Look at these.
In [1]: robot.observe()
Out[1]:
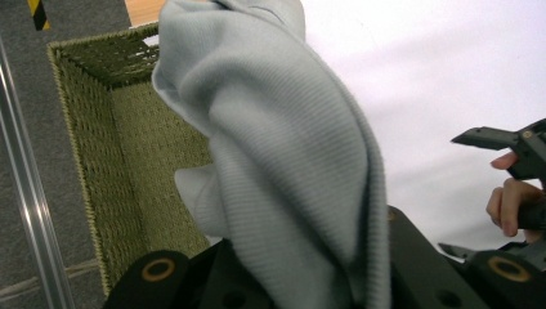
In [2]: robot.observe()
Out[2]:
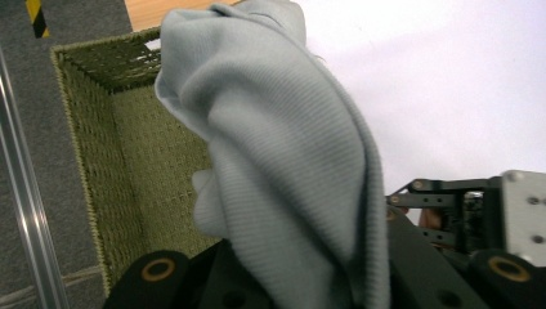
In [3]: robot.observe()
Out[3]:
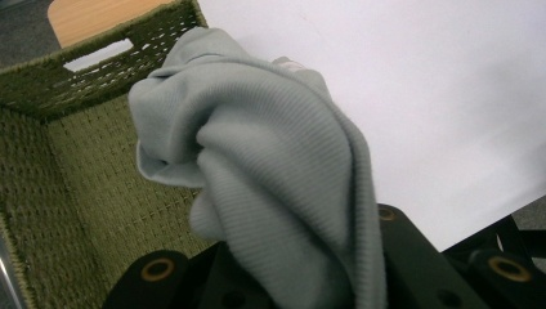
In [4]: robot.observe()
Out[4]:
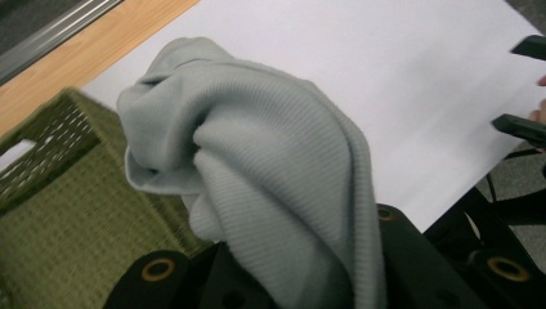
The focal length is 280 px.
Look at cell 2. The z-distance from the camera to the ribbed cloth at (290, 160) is 6.4 cm.
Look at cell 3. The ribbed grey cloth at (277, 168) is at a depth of 6.3 cm.
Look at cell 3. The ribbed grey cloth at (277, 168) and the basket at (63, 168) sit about 42.1 cm from each other.
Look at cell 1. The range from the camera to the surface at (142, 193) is 39.9 cm.
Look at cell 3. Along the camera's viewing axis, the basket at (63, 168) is 37.4 cm out.
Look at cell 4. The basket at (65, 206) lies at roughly 39.1 cm from the camera.
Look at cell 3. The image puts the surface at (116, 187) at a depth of 37.5 cm.
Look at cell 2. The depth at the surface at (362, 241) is 6.5 cm.
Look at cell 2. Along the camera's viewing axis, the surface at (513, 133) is 44.5 cm out.
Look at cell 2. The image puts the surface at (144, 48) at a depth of 34.8 cm.
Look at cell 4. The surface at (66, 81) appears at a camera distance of 43.2 cm.
